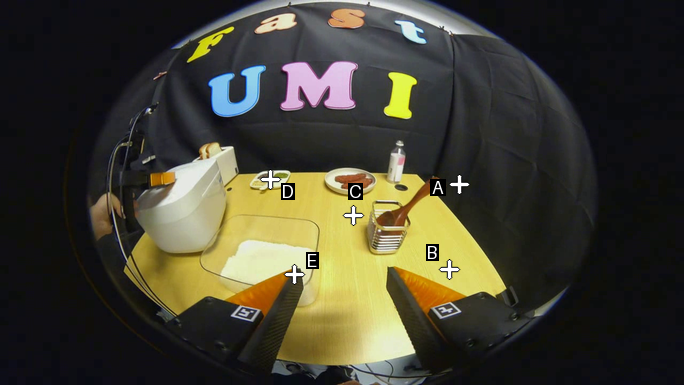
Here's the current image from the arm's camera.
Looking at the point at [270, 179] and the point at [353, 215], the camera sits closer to the point at [353, 215].
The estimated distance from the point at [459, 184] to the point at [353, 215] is 74.6 centimetres.
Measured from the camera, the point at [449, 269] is 31.0 centimetres away.
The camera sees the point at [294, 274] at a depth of 12.6 centimetres.
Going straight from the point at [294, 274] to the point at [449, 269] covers 36.5 centimetres.
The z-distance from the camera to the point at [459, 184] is 83.4 centimetres.
